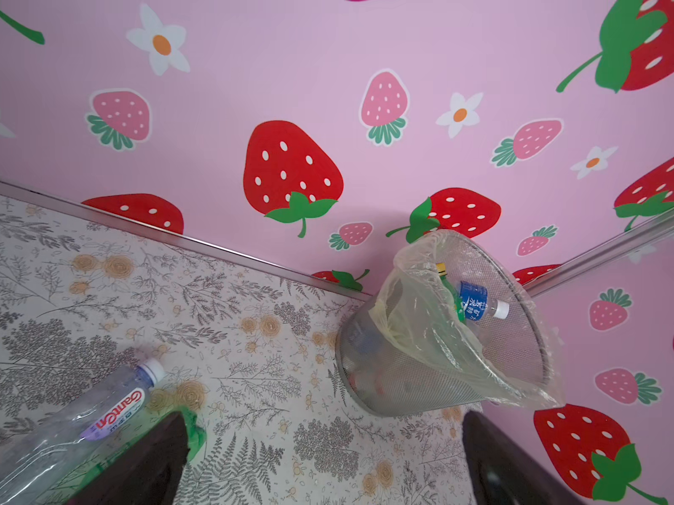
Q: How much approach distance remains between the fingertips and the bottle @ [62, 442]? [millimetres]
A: 141 mm.
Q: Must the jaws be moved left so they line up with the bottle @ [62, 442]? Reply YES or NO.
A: YES.
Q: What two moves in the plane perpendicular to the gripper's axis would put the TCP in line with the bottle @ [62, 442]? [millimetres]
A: Left: 292 mm, down: 218 mm.
